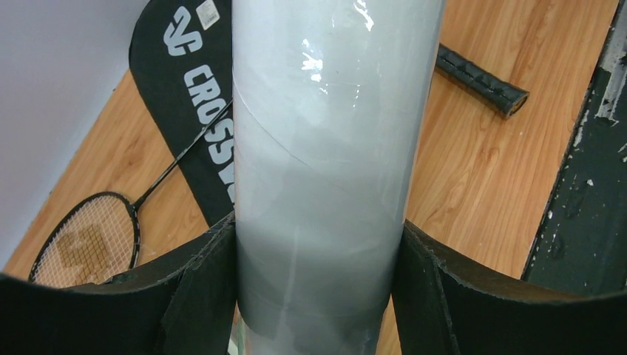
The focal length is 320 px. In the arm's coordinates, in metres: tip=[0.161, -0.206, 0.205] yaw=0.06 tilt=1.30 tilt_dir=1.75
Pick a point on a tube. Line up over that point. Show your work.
Tube: pixel (333, 58)
Where the gripper would land: (316, 218)
Gap right in the picture ≈ 0.036 m
Gap up in the picture ≈ 0.017 m
Picture right, in the arm's axes = (cos(yaw), sin(yaw)) = (cos(0.06), sin(0.06)) = (0.998, 0.060)
Picture up, in the arm's axes = (-sin(yaw), cos(yaw)) = (-0.060, 0.998)
Move = gap right × picture right + gap up × picture up = 0.036 × (0.998, 0.060) + 0.017 × (-0.060, 0.998) = (0.035, 0.019) m
Goal = tip + move = (0.161, -0.206) + (0.035, 0.019) = (0.196, -0.187) m
Length of the move = √(0.035² + 0.019²) = 0.040 m
Lined up before moving (within 0.02 m)? 0.040 ≥ 0.02, so no
